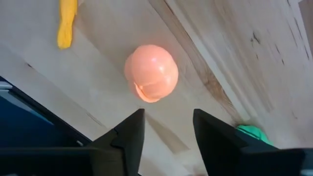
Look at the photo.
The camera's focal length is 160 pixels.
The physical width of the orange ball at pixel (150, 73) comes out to 4.8 cm.
